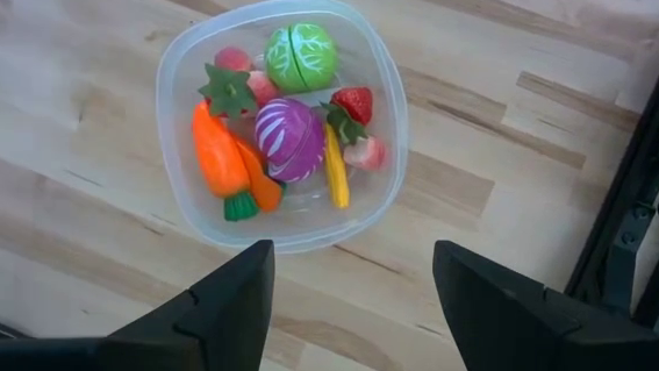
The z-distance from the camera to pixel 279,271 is 31.4 cm.
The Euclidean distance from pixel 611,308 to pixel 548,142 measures 12.5 cm.
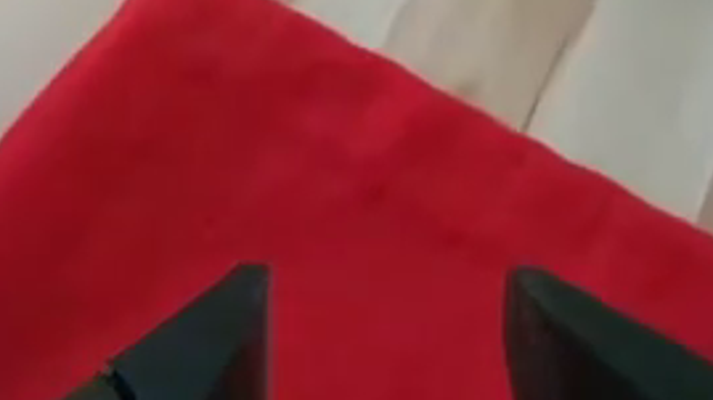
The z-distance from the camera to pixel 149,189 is 18.9 cm.
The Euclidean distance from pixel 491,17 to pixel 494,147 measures 4.1 cm.
